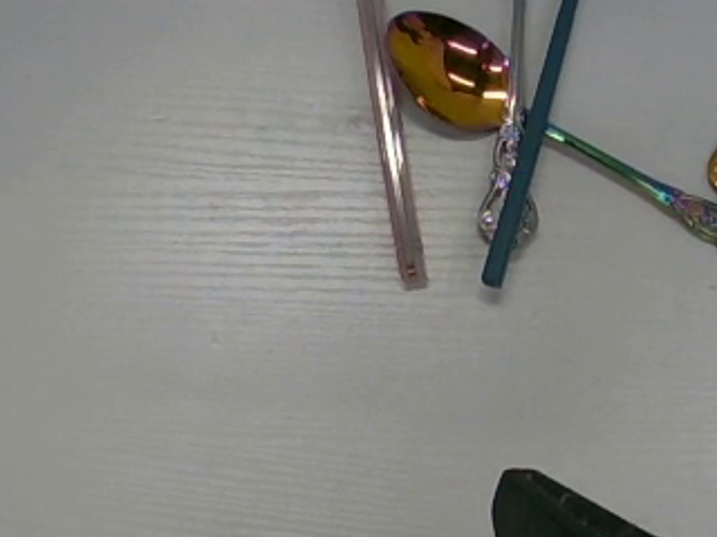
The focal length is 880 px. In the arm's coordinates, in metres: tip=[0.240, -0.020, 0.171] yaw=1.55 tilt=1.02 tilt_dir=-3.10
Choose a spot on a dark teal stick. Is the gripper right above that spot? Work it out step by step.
Dark teal stick: pixel (538, 112)
Where the gripper would land: (305, 495)
Offset right in the picture ~ 0.082 m
Offset up in the picture ~ 0.131 m
Picture right, in the arm's axes = (cos(yaw), sin(yaw)) = (cos(1.55), sin(1.55)) = (0.021, 1.000)
Picture up, in the arm's axes = (-sin(yaw), cos(yaw)) = (-1.000, 0.021)
Move = offset right * picture right + offset up * picture up = 0.082 * (0.021, 1.000) + 0.131 * (-1.000, 0.021) = (-0.129, 0.085) m
Target = tip + move = (0.240, -0.020) + (-0.129, 0.085) = (0.111, 0.065) m
Distance to move = sqrt((-0.129)**2 + 0.085**2) = 0.154 m
Lined up (within 0.02 m)? 0.154 >= 0.02, so no
